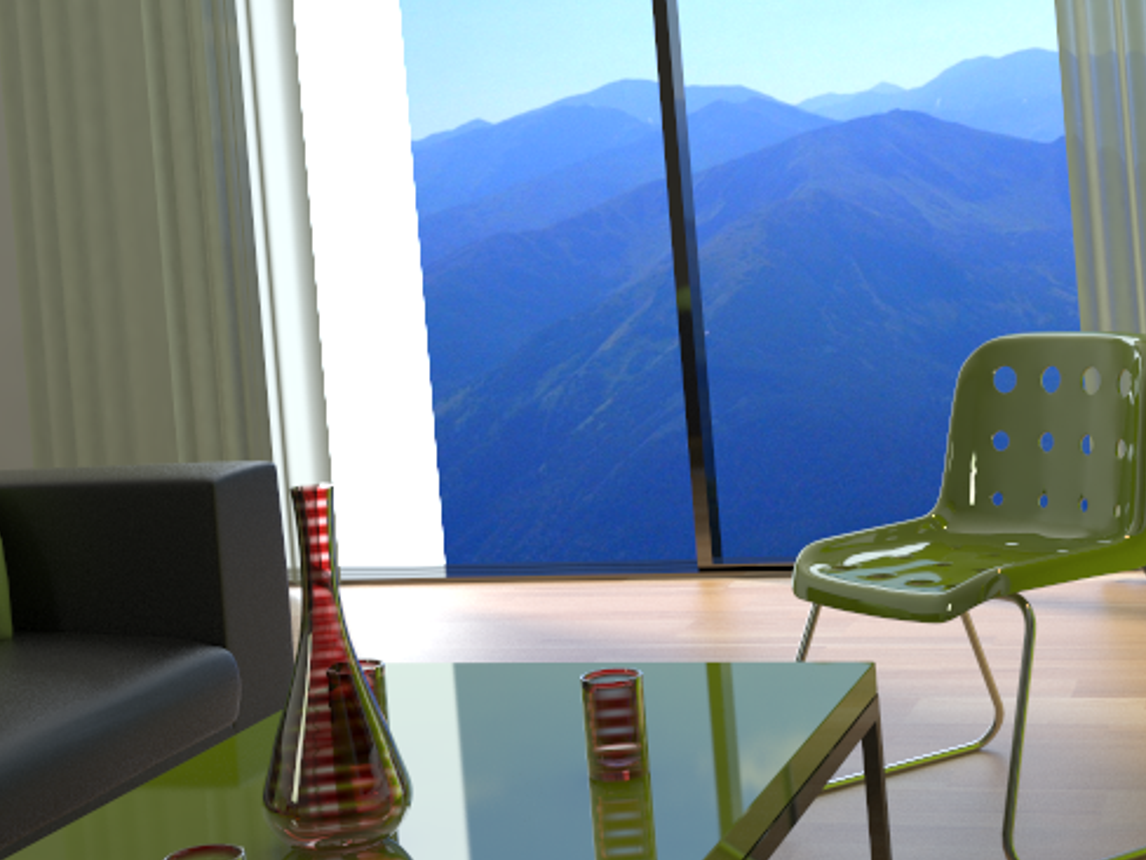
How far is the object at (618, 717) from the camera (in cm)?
251.9
